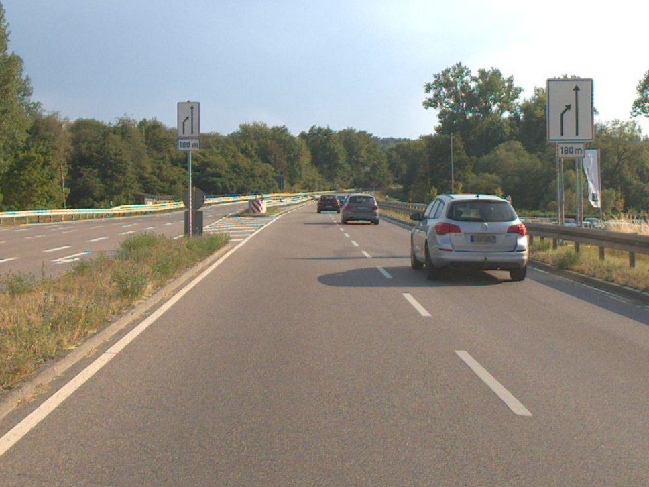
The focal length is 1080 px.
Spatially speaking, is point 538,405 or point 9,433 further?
point 538,405

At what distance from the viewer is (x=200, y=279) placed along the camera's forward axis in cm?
1884

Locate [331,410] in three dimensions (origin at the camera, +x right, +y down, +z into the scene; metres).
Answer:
(0.05, 1.14, 7.84)

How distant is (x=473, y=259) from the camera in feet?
58.5

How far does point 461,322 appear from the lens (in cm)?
1289

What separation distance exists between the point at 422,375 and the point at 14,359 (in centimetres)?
338

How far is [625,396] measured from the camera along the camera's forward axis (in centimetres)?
828

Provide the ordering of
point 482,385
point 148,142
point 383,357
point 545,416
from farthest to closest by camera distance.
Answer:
point 148,142 > point 383,357 > point 482,385 > point 545,416

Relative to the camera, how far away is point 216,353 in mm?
10321

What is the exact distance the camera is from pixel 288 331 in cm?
1199

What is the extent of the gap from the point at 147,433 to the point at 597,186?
245ft

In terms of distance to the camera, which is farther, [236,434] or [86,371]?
[86,371]

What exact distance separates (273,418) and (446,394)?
163 cm

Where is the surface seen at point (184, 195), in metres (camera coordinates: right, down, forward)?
(-3.83, -1.26, 29.76)

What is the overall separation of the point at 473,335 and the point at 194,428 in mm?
5274

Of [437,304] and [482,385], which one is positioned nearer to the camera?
[482,385]

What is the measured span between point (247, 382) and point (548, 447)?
9.74 ft

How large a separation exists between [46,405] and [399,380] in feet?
9.30

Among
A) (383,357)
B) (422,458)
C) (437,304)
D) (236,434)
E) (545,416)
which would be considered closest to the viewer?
(422,458)

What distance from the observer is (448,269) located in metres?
18.7

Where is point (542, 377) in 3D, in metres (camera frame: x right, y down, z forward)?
(1.83, 1.07, 9.10)

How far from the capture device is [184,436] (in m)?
6.87

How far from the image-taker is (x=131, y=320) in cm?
1257
